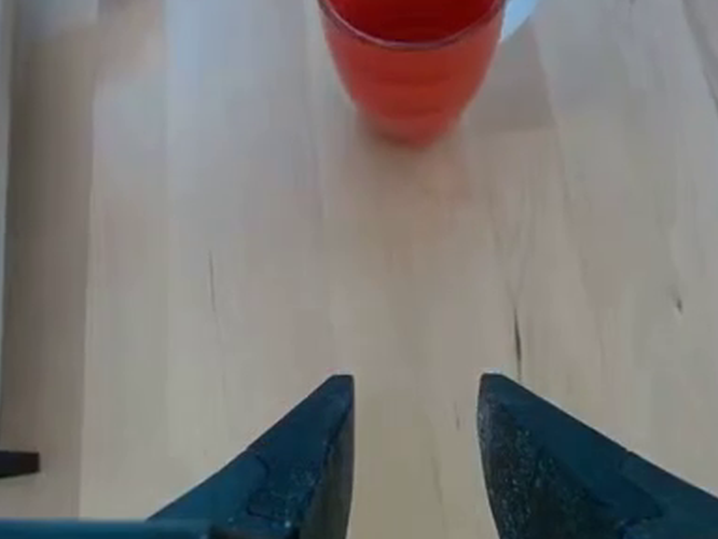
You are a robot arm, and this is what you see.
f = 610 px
Pixel [618, 252] lies at roughly 33.3cm from the camera.
The segment joining pixel [608, 498] and pixel [457, 413] has a length of 25.6cm.
The distance from the camera to pixel [457, 413] exceeds that to pixel [608, 498] by 24.9cm.
From the viewpoint of this photo, pixel [657, 431] is 30.1cm away.
From where the picture was taken, pixel [217, 316] is about 33.7cm away.
Seen from the camera, pixel [295, 17] lies at a depth of 39.9cm.
The segment joining pixel [618, 252] and pixel [657, 431] has a length of 9.7cm.
